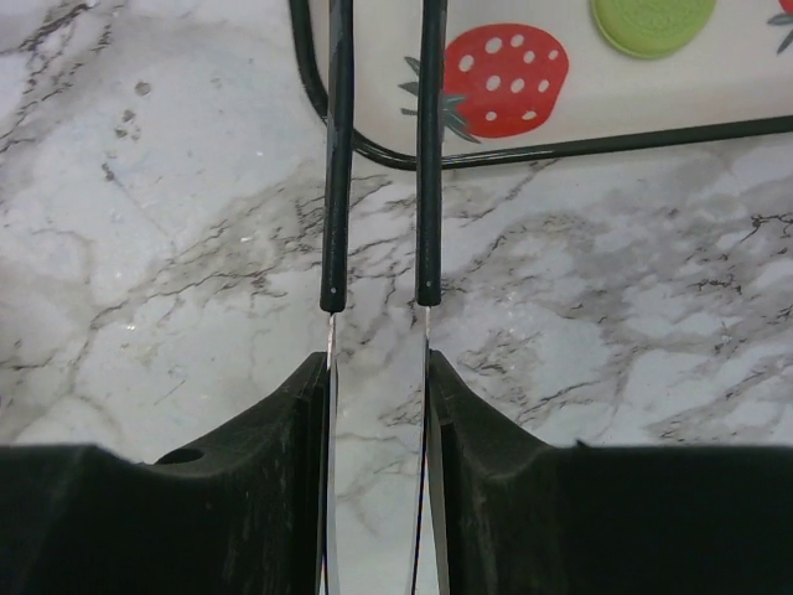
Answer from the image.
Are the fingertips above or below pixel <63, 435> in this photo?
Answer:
above
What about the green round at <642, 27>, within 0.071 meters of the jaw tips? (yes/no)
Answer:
no
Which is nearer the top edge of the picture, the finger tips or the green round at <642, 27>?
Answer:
the green round at <642, 27>
